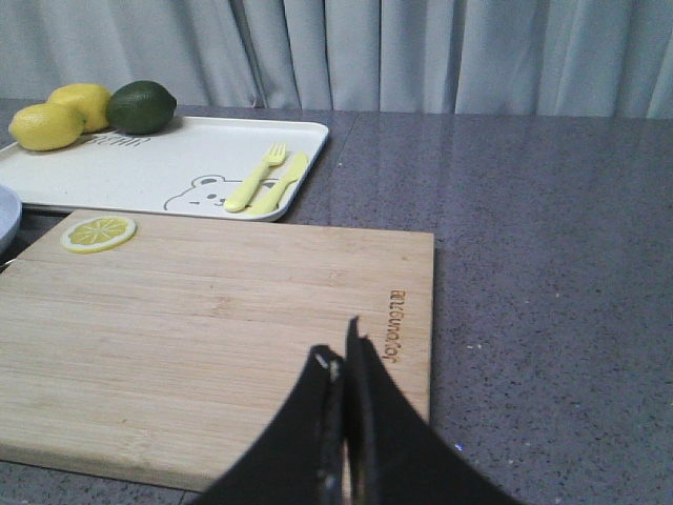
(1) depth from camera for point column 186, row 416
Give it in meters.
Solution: 0.278
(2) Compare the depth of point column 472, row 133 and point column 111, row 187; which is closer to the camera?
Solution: point column 111, row 187
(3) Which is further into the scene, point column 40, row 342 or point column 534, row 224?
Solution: point column 534, row 224
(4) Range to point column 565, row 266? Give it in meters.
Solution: 0.413
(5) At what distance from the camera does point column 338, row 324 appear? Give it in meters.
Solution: 0.336
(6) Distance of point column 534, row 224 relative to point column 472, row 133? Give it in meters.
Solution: 0.244
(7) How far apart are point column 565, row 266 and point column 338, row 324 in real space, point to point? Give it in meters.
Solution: 0.200
